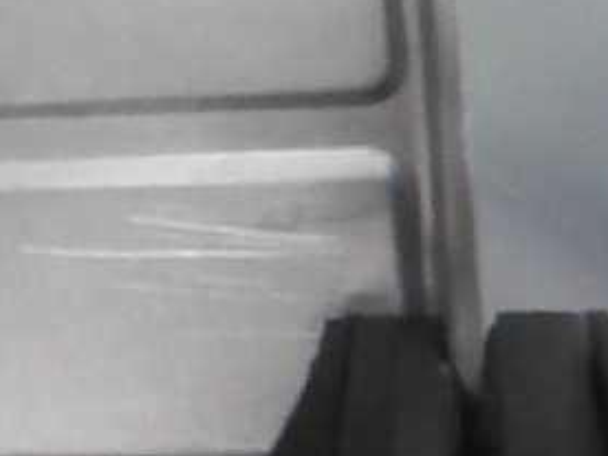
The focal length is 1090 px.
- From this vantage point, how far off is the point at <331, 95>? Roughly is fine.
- 12 cm
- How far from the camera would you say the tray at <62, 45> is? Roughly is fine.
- 12 cm
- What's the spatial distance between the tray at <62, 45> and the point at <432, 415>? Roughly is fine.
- 6 cm
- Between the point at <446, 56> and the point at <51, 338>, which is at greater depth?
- The point at <51, 338>
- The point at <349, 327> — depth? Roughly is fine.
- 11 cm
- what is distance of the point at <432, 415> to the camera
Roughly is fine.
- 9 cm
